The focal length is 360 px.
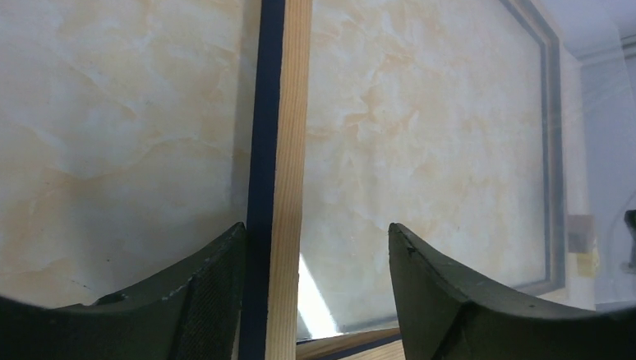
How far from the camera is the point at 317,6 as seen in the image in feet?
0.631

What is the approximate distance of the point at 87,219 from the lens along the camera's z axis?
11.6cm

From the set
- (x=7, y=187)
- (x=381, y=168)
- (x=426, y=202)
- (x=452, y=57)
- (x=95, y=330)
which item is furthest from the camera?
(x=452, y=57)

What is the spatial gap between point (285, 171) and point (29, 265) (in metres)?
0.092

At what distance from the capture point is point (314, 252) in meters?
0.180

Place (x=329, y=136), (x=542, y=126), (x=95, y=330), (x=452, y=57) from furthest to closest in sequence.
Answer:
(x=542, y=126), (x=452, y=57), (x=329, y=136), (x=95, y=330)

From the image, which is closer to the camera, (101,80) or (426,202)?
(101,80)

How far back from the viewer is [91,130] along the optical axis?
0.390 ft

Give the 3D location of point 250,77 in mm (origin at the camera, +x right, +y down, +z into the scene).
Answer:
(-31, -46, 162)

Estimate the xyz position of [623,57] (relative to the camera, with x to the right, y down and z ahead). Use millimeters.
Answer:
(527, -210, 608)

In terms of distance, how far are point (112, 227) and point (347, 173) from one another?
0.120 meters

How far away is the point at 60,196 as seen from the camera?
4.40 inches

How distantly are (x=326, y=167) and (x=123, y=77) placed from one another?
0.102 m

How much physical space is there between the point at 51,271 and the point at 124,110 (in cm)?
5.8

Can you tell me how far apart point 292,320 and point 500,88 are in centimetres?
32.4

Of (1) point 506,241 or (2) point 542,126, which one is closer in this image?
(1) point 506,241

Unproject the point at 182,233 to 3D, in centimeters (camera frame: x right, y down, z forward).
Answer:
(-5.2, 2.1, 13.7)

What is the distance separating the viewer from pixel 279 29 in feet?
0.526

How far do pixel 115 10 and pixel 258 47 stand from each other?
59 mm

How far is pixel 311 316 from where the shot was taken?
0.578ft

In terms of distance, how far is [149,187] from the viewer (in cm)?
13.0

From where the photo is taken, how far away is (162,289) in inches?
3.14

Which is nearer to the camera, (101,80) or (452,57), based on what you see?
(101,80)
